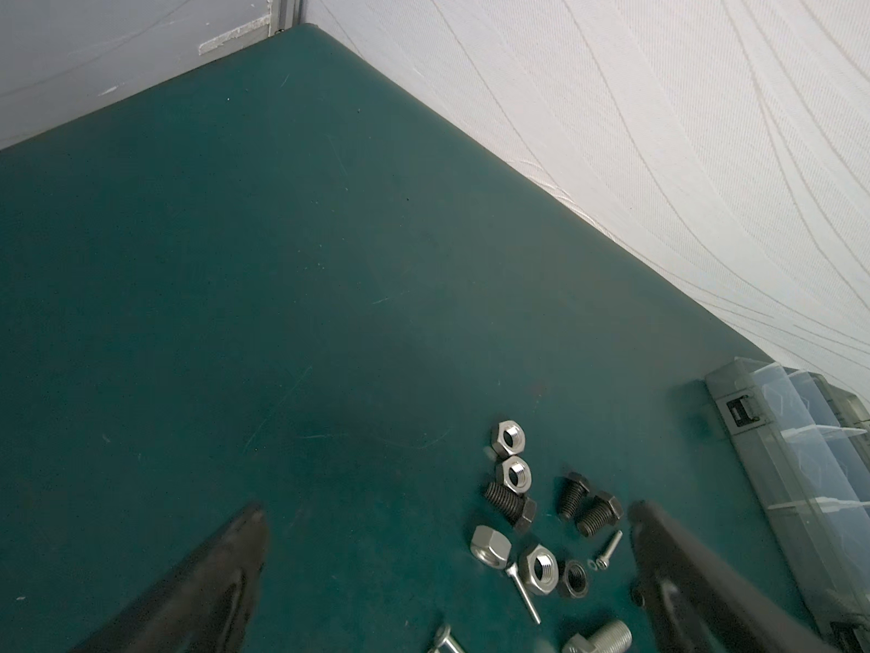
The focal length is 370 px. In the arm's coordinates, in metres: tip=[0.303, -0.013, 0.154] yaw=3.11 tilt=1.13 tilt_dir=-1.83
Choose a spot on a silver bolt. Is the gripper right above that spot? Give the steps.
Silver bolt: at (615, 540)
Where the gripper would land: (326, 569)
Error right in the picture: about 0.216 m
Error up in the picture: about 0.020 m
Picture right, in the arm's axes = (cos(yaw), sin(yaw)) = (cos(3.11), sin(3.11)) = (-1.000, 0.032)
Picture up, in the arm's axes = (-sin(yaw), cos(yaw)) = (-0.032, -1.000)
Move = error right * picture right + error up * picture up = 0.216 * (-1.000, 0.032) + 0.020 * (-0.032, -1.000) = (-0.217, -0.013) m
Target = tip + move = (0.303, -0.013) + (-0.217, -0.013) = (0.086, -0.026) m
Length of the move = sqrt((-0.217)^2 + (-0.013)^2) = 0.217 m
Lined up (within 0.02 m)? 0.217 >= 0.02, so no
